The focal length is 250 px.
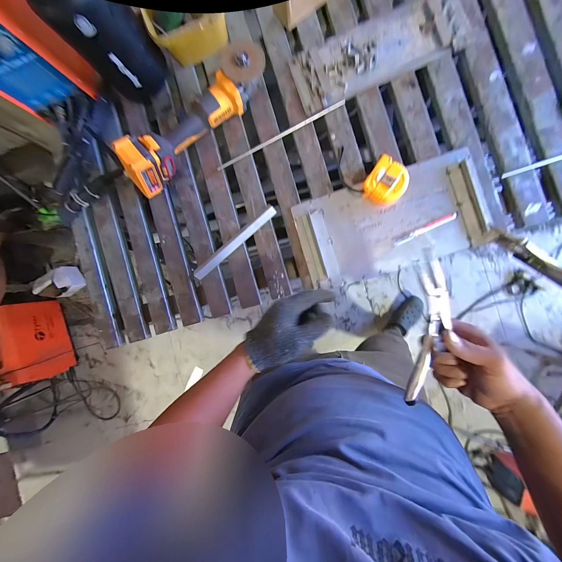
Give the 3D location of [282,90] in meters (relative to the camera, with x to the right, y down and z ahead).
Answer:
(0.003, -0.425, 0.556)

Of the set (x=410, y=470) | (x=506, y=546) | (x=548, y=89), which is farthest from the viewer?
(x=548, y=89)

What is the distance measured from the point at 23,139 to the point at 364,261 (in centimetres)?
165.5

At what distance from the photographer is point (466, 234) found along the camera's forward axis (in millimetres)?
505

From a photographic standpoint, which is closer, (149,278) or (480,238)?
(480,238)

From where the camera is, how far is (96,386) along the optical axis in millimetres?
1596

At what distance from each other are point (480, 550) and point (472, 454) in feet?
4.717

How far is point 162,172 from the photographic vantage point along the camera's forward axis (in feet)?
1.816

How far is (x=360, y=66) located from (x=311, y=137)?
0.560 ft

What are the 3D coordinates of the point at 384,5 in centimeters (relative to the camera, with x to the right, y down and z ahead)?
(21.4, -57.2, 51.7)

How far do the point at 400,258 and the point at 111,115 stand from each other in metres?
0.763

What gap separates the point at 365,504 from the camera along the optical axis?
22.6 cm

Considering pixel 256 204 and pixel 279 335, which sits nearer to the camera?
pixel 279 335

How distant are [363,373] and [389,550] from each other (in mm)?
243

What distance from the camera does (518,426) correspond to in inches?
12.60

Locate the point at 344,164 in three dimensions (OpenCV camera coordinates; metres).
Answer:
(0.140, -0.256, 0.546)

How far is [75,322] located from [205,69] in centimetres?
167.7

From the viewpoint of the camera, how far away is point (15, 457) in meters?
1.625

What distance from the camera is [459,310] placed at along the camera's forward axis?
1.305m

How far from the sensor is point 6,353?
122.8 cm

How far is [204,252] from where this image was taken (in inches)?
23.29

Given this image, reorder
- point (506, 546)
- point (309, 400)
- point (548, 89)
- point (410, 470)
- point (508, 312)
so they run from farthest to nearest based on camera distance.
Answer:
1. point (508, 312)
2. point (548, 89)
3. point (309, 400)
4. point (410, 470)
5. point (506, 546)

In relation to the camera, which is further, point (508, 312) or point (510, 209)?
point (508, 312)
